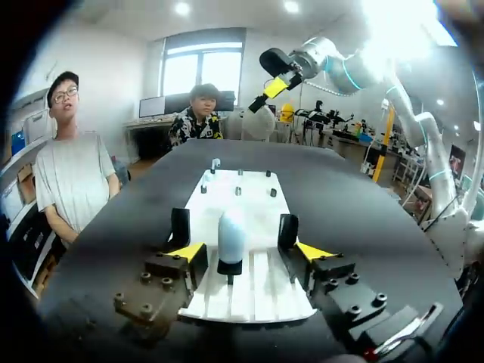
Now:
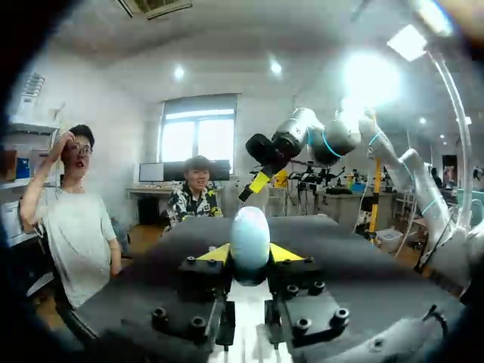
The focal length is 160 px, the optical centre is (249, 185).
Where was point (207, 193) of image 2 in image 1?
[211, 118]
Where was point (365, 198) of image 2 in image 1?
[372, 149]
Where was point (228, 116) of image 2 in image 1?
[235, 49]
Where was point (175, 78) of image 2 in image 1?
[177, 14]
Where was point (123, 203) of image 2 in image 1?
[123, 140]
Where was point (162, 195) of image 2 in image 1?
[163, 127]
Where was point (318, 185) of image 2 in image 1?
[324, 125]
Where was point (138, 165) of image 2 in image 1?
[137, 102]
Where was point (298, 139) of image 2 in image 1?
[316, 61]
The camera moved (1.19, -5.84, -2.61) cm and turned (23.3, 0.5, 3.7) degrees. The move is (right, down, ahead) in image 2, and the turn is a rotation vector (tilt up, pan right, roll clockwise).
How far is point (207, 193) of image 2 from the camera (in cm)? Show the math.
In image 1: (211, 118)
Lens distortion: too large to triangulate
Depth ~ 124.1 cm
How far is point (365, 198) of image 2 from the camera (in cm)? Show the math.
In image 1: (372, 149)
Lens distortion: too large to triangulate
Depth ~ 148.9 cm
